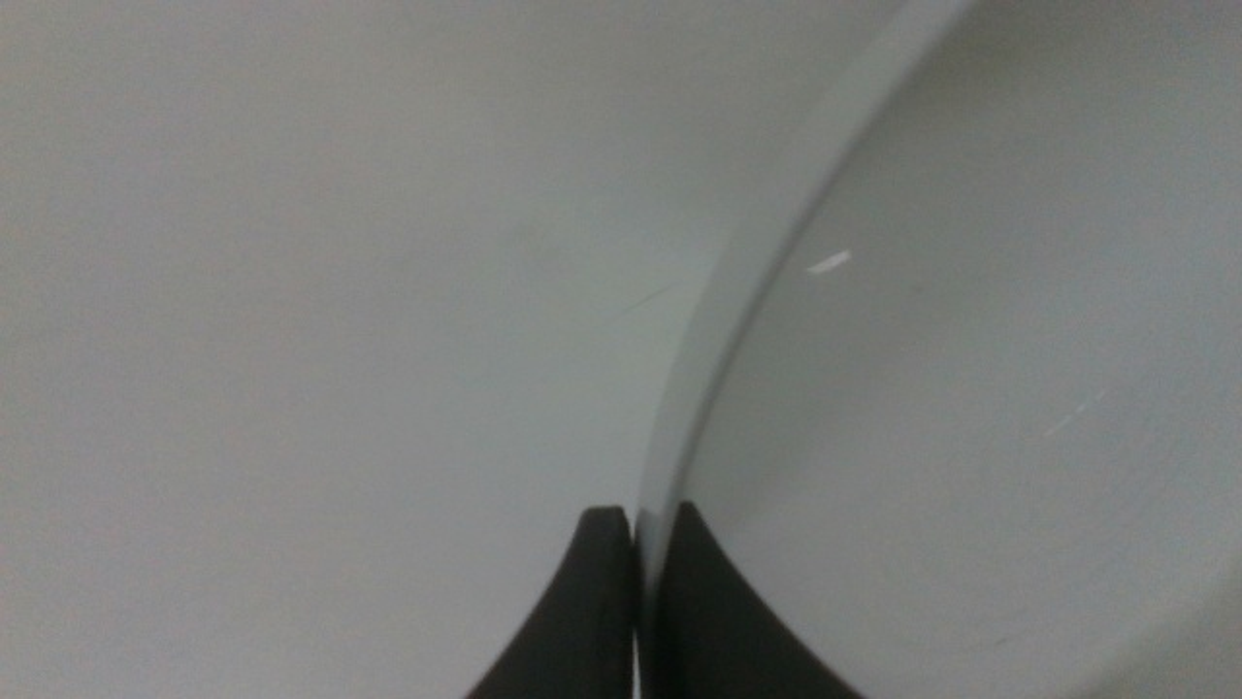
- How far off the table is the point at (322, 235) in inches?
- 0.0 inches
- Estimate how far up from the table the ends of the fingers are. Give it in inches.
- 5.1 inches
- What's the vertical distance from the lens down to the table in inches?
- 9.4 inches
